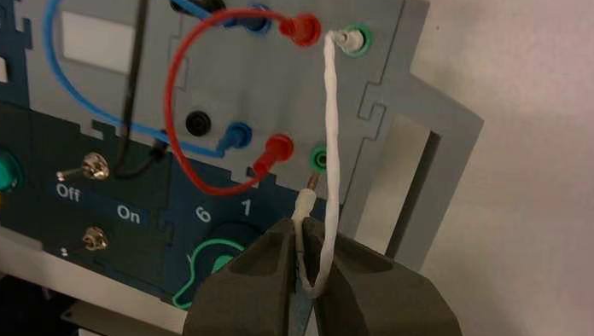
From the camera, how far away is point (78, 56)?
0.20 metres

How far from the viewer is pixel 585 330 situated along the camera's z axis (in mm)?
272

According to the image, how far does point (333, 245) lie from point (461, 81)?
0.18 meters

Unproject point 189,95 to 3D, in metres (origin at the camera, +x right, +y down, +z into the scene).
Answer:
(-0.057, -0.038, 0.188)

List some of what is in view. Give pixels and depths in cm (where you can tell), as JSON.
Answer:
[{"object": "white wire", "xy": [333, 117]}, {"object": "box", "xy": [260, 83], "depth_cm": 17.6}, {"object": "green socket", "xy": [367, 40], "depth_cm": 15.8}, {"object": "switches", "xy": [96, 167], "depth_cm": 21.6}, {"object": "blue socket", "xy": [235, 136], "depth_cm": 17.7}]

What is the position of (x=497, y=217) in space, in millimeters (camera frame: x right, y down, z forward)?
(139, 35, 259)

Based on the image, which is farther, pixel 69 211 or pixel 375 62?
pixel 69 211

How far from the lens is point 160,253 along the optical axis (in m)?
0.23

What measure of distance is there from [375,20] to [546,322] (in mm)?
264

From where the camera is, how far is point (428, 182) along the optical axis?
17.4cm

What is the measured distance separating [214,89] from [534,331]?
292 mm

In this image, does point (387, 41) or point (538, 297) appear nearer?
point (387, 41)

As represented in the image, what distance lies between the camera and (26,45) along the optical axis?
0.20 metres

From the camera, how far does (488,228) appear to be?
0.26 m

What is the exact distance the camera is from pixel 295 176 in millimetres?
189

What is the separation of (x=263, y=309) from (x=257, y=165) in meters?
0.09

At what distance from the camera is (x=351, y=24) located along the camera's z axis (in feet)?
0.52

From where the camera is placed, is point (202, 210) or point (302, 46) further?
point (202, 210)
